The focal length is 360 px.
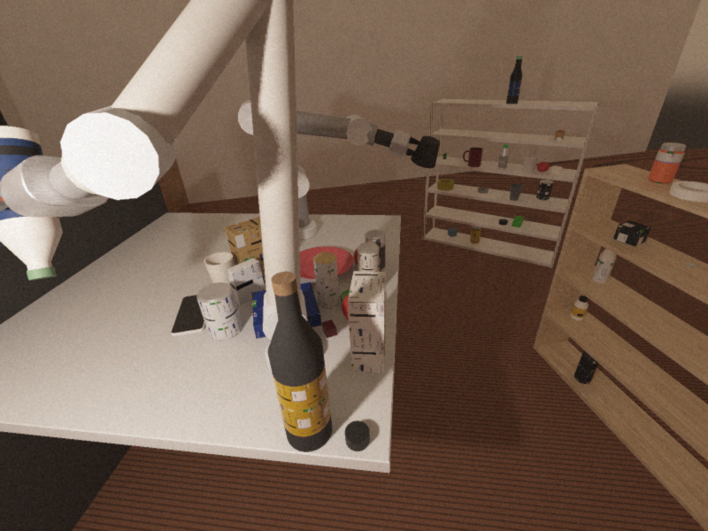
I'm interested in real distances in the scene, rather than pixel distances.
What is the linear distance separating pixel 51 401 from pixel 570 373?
1706 mm

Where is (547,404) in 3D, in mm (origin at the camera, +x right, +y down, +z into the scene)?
(757, 542, 1395)

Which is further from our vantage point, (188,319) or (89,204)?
(188,319)

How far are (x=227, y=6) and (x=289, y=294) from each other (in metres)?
0.316

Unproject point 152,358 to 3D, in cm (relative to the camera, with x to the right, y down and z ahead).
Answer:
(-42.4, 19.6, 75.0)

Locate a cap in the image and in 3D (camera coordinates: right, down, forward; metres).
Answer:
[357, 435], at (0.005, 0.265, 0.555)

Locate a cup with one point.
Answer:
(427,152)

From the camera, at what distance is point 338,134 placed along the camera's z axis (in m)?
1.152

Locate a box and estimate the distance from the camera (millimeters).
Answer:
(246, 280), 885 millimeters

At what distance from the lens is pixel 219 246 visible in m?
1.188

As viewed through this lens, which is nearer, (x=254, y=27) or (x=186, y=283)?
(x=254, y=27)

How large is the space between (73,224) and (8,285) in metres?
0.245

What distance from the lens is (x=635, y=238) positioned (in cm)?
115.4

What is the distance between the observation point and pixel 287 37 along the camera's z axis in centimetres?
44.0

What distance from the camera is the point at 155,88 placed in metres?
0.348

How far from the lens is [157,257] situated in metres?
1.137

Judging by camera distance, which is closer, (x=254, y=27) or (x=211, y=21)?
(x=211, y=21)

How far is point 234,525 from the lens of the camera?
1.079 metres

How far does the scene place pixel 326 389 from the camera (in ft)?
1.736

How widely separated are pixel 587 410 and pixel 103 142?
1.666 meters

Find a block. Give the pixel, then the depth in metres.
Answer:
(329, 328), 0.777 metres
